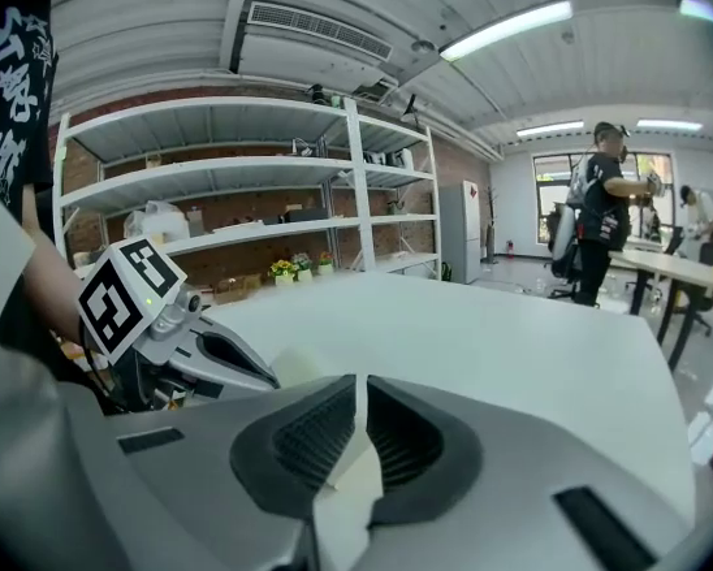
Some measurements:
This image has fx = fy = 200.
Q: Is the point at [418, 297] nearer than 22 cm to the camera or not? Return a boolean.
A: false
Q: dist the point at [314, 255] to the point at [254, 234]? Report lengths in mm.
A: It comes to 932 mm.
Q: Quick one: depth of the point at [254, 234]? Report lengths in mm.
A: It's roughly 1056 mm from the lens.
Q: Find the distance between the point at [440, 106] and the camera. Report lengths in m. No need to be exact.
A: Roughly 2.39 m.
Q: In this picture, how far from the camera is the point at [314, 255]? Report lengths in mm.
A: Close to 1973 mm.
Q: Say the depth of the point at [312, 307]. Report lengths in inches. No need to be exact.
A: Roughly 19 in from the viewpoint.
